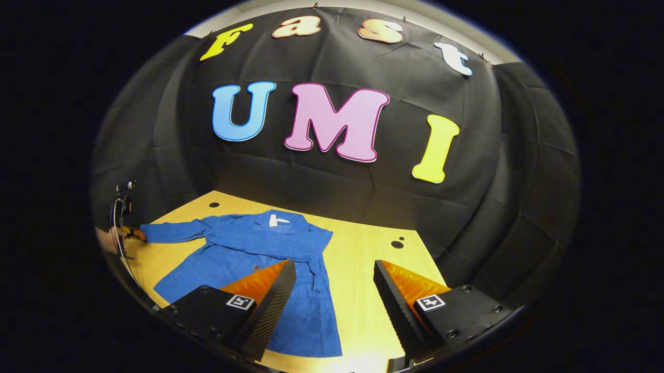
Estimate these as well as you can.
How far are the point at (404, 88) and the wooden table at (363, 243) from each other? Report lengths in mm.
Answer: 660
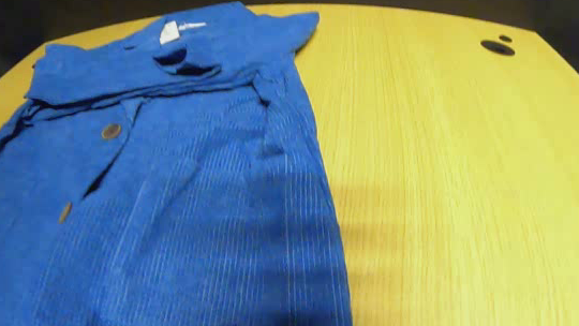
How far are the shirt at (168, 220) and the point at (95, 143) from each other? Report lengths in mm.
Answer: 141
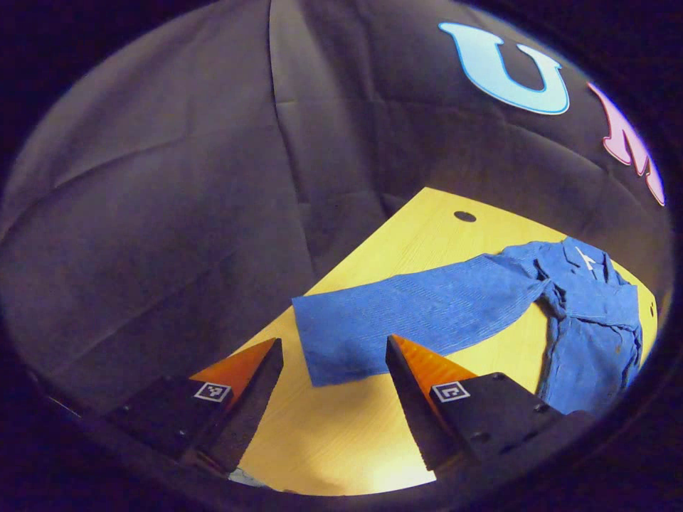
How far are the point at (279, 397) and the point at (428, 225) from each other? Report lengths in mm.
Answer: 399
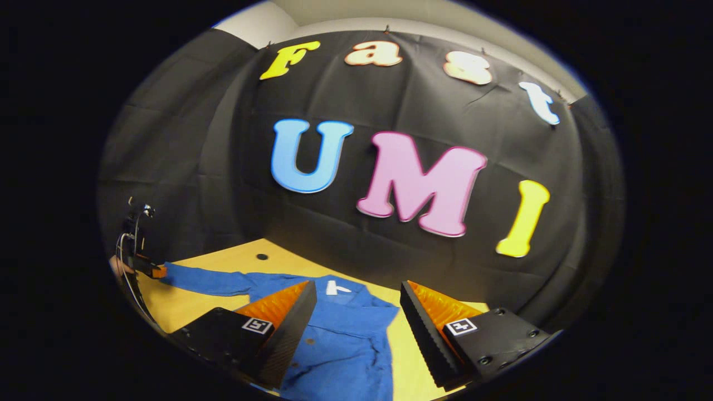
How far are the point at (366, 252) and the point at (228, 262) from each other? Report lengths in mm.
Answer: 502
